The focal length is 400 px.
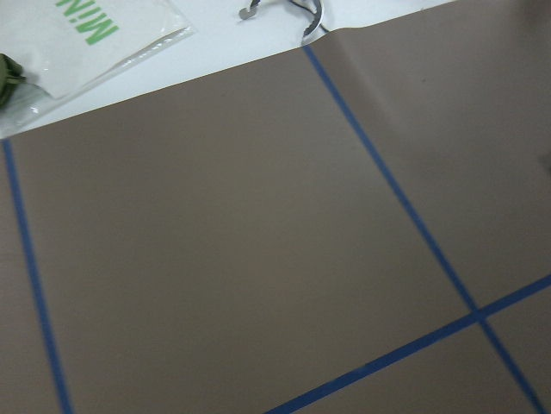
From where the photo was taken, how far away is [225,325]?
394 millimetres

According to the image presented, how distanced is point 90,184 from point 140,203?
0.06 m

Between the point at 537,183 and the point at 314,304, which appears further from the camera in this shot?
the point at 537,183

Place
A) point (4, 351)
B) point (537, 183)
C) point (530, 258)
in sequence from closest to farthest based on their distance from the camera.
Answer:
point (4, 351) → point (530, 258) → point (537, 183)

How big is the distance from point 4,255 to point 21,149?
13.2cm

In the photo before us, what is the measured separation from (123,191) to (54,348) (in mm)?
173

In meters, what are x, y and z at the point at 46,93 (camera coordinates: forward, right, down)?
(0.633, -0.363, -0.183)

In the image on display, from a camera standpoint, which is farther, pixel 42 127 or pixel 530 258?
pixel 42 127

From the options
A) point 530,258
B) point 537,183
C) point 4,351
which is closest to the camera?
point 4,351

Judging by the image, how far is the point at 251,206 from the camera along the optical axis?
44.8 cm

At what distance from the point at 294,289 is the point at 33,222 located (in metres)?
0.29

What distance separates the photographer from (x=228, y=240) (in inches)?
16.98

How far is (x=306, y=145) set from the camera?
1.585 ft

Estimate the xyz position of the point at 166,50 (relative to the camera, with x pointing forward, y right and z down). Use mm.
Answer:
(676, -184, -268)

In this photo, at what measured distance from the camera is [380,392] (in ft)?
1.23

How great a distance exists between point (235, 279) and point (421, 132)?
28.8cm

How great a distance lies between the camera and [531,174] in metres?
0.47

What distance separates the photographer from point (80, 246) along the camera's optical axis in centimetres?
42.6

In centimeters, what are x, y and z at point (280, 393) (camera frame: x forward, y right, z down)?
(37.0, 0.4, 17.0)

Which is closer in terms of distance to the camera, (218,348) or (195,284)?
(218,348)

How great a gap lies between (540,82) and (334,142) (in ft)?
0.98

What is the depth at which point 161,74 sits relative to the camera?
2.148 ft

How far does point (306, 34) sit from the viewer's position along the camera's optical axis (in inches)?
27.19
